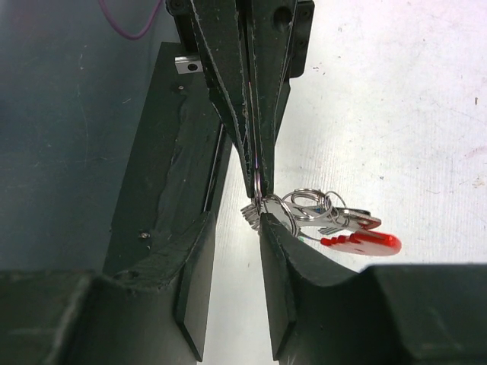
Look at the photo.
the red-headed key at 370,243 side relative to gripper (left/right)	right
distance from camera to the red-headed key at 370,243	16.0 centimeters
